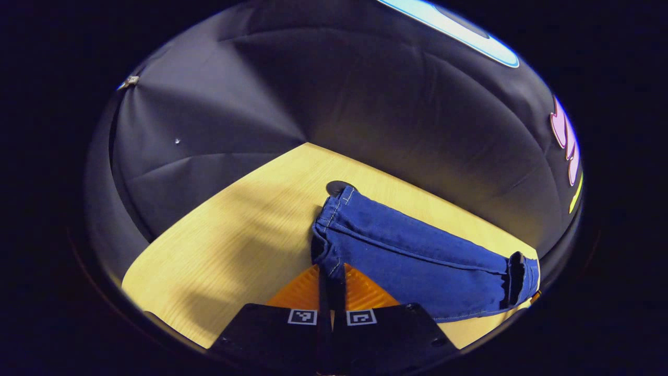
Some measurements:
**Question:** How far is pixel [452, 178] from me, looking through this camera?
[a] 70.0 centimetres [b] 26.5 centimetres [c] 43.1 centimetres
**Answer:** b

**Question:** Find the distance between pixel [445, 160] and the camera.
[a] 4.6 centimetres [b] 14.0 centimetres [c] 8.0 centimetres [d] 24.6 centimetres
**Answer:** d

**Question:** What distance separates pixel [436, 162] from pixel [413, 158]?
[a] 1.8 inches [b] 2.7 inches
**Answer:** a

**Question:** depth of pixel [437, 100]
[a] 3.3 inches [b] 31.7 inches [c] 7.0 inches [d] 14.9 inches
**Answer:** c

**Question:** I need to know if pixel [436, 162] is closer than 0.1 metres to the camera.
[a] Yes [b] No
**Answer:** b

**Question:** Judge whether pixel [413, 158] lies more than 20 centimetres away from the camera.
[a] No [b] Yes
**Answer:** b

